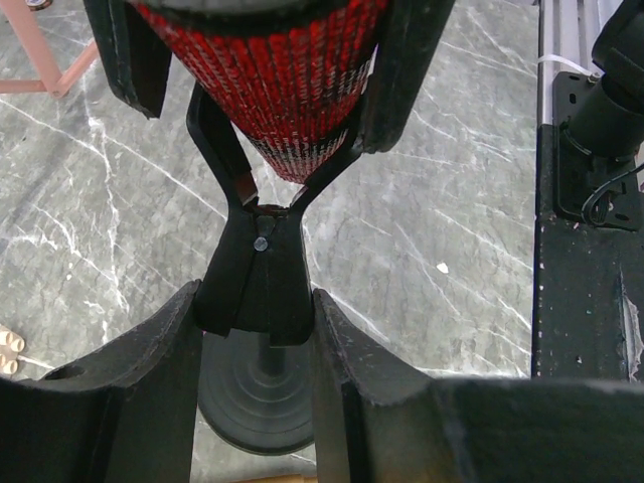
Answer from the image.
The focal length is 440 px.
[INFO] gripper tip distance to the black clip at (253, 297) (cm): 2.1
